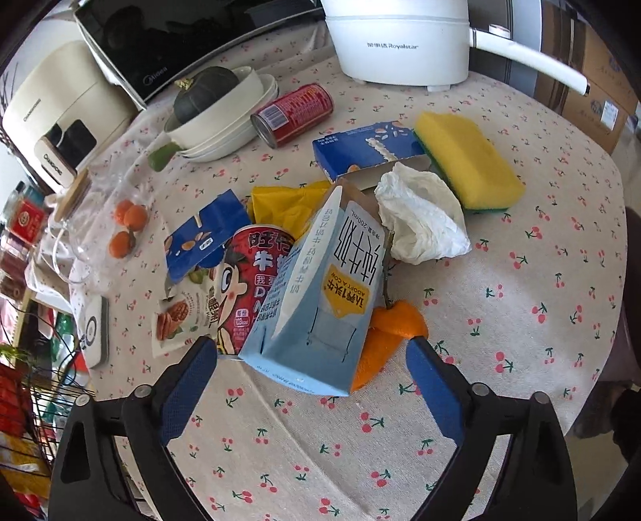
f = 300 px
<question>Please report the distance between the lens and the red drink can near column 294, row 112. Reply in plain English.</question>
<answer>It's about 22.0 cm away.</answer>
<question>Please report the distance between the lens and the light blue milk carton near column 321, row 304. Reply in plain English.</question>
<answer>It's about 10.9 cm away.</answer>
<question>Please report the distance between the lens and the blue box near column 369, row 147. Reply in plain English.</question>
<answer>It's about 18.0 cm away.</answer>
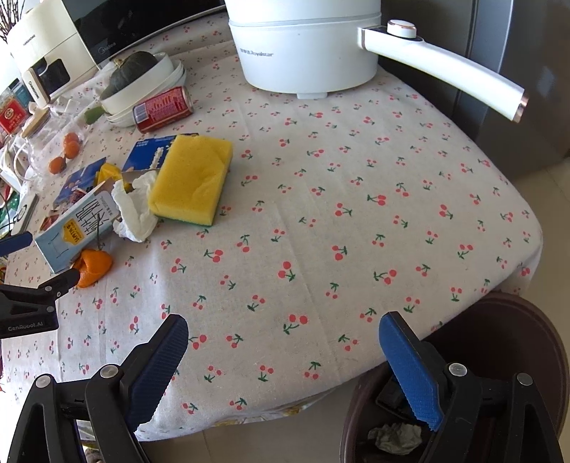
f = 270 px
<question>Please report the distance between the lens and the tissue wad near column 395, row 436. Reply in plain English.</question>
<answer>It's about 32.3 cm away.</answer>
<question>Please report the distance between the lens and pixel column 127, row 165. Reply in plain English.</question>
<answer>It's about 26.6 cm away.</answer>
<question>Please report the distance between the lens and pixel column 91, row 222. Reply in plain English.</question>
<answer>It's about 22.9 cm away.</answer>
